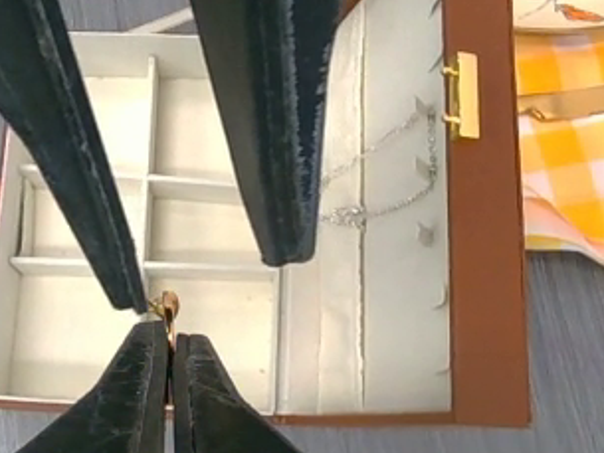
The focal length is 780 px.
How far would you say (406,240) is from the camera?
34.5 centimetres

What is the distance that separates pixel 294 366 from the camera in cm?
42.2

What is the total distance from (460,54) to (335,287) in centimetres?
15.6

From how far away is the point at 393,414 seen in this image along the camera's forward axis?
1.094ft

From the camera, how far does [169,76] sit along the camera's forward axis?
0.51 metres

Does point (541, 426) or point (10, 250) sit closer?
point (10, 250)

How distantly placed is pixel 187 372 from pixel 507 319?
7.21 inches

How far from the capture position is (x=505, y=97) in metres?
0.30

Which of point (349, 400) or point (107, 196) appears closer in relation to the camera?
point (107, 196)

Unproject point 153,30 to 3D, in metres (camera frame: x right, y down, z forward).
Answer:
(-0.092, -0.121, 0.475)

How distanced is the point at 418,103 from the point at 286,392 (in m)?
0.18

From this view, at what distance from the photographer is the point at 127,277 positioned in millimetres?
121

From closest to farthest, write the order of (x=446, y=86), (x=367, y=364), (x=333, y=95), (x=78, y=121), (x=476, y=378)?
(x=78, y=121) → (x=476, y=378) → (x=446, y=86) → (x=367, y=364) → (x=333, y=95)

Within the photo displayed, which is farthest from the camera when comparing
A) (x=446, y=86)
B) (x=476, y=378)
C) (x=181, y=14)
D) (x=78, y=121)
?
(x=181, y=14)

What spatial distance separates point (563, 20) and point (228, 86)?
1.527 ft

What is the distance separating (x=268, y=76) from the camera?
10.7 cm

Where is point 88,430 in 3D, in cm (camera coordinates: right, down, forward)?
(-2.6, 2.5, 9.0)

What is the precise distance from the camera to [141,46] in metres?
0.48

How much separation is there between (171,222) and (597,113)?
284mm

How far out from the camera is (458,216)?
279mm

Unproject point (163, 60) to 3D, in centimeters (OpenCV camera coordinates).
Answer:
(-9.0, -10.7, 49.6)

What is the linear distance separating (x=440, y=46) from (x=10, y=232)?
0.27 m

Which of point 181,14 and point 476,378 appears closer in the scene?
point 476,378
